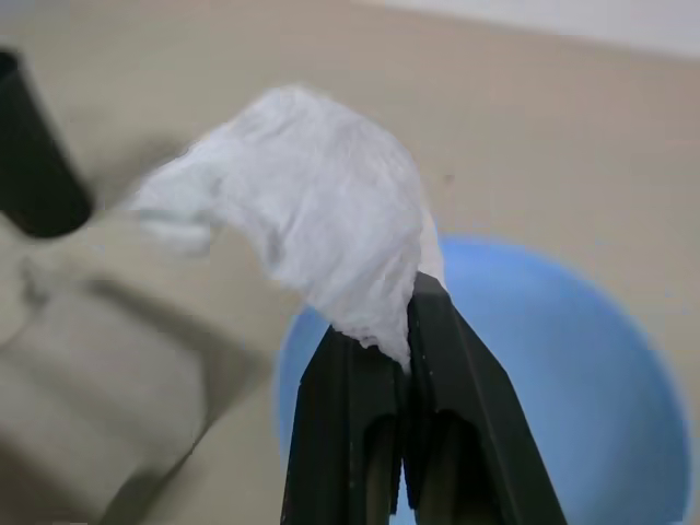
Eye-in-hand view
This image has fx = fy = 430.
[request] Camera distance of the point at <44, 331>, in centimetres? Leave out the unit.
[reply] 27.4
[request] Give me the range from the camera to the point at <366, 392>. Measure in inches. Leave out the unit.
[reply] 2.4
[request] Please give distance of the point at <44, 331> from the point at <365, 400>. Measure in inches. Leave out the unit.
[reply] 11.3
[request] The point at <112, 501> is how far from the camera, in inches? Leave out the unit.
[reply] 8.0
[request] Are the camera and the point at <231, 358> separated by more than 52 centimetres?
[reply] No
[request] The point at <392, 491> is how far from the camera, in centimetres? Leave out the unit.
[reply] 6.4
